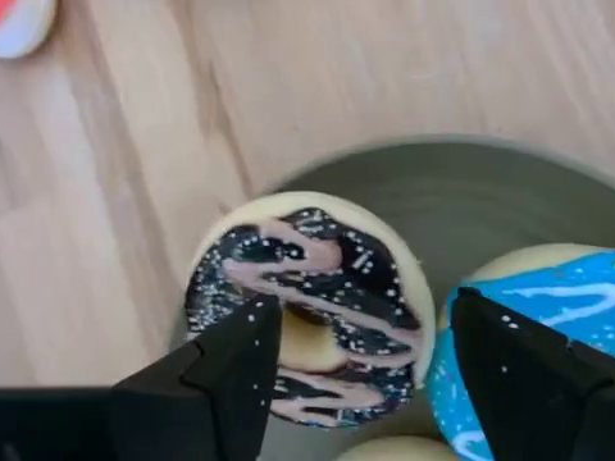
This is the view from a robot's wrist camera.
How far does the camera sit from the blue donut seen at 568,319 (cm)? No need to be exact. 11 centimeters
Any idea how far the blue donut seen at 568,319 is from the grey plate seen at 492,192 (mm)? 50 millimeters
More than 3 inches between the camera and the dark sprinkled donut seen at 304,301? yes
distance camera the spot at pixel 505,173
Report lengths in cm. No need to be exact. 14 centimeters
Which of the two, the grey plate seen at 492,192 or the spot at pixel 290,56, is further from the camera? the spot at pixel 290,56
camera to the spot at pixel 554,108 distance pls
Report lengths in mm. 140 millimeters
